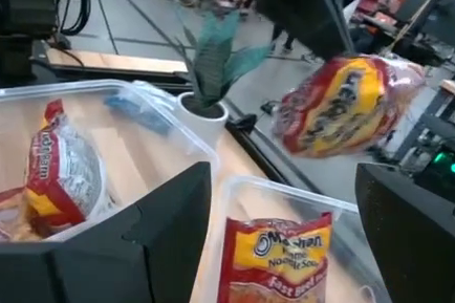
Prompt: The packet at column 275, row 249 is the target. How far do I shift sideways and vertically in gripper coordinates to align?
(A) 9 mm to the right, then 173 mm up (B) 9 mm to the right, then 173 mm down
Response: B

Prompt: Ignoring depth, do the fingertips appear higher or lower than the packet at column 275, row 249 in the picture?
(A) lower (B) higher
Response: B

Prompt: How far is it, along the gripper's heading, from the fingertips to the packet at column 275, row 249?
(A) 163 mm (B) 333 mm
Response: A

